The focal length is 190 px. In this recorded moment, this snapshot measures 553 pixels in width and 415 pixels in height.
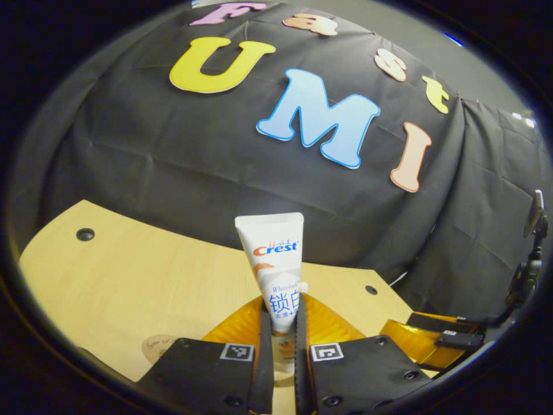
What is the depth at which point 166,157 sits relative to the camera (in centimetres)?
56.3

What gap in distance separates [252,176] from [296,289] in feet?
1.89

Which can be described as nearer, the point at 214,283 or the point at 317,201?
the point at 214,283

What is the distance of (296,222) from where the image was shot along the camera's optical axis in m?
0.08

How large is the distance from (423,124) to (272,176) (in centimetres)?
84.7

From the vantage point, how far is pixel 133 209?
58.3 cm

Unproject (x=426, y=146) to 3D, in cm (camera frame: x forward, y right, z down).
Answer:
(65.8, 76.0, -36.5)

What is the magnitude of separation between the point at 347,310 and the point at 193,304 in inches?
17.16

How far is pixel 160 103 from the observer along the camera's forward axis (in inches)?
19.27

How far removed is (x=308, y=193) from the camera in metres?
0.67

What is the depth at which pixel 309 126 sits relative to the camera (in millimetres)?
607

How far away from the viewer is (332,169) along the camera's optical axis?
65.5 cm

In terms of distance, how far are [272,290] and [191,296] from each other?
0.36 metres

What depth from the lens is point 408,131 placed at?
63.3 cm

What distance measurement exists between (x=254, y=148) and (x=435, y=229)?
1.11 meters

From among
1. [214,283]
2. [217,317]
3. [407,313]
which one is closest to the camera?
[217,317]

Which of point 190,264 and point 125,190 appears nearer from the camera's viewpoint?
point 190,264

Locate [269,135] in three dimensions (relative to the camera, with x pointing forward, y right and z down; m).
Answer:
(0.603, -0.027, -0.288)

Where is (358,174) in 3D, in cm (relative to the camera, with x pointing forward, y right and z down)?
(67.1, 32.2, -14.9)

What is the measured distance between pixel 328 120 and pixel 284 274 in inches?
27.06

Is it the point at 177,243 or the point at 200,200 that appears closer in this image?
the point at 177,243

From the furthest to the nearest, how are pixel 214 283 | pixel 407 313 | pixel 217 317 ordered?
pixel 407 313
pixel 214 283
pixel 217 317

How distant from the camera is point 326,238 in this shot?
735 millimetres
